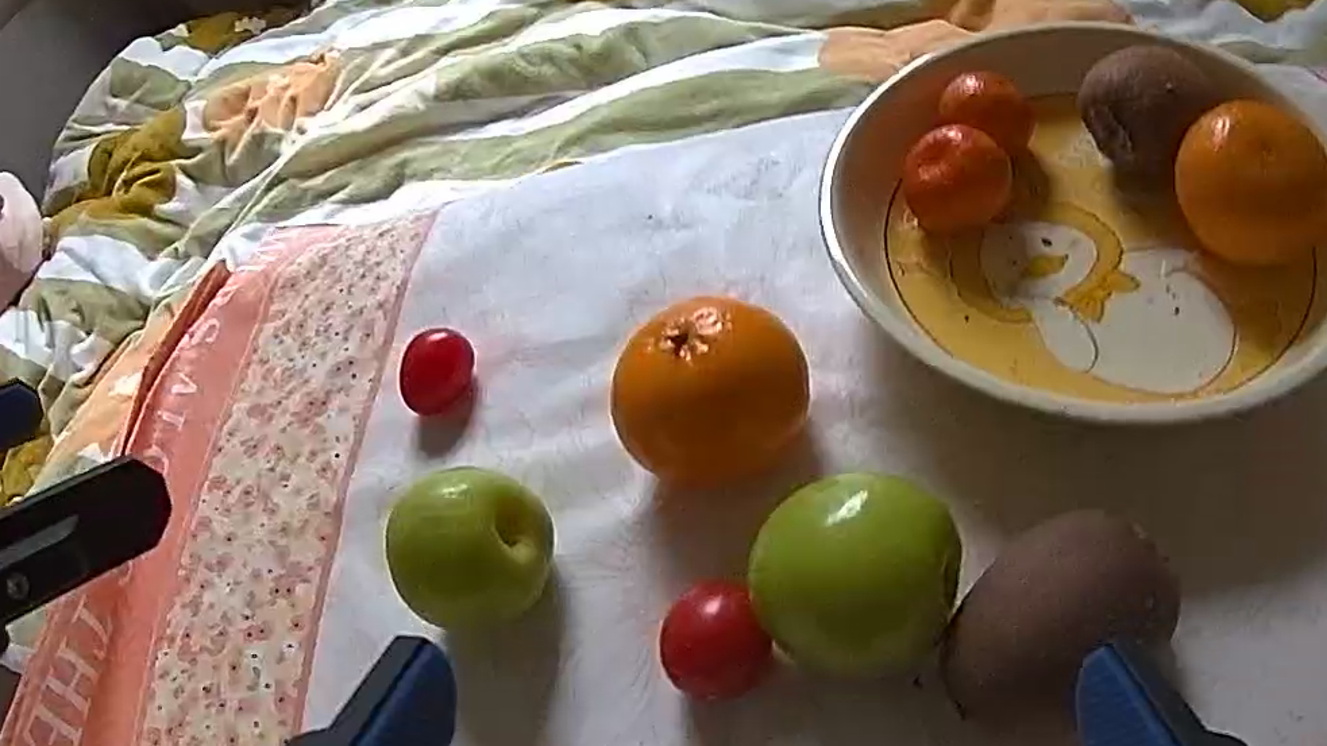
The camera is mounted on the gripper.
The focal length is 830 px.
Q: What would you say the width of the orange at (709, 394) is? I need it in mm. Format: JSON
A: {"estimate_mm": 59}
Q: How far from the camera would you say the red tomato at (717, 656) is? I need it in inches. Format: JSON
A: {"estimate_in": 8.4}
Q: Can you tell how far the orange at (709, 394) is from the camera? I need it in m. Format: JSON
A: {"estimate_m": 0.233}
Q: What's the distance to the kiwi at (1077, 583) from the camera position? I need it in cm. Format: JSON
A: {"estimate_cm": 18.5}
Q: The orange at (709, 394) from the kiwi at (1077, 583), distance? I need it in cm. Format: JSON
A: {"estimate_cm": 11.2}
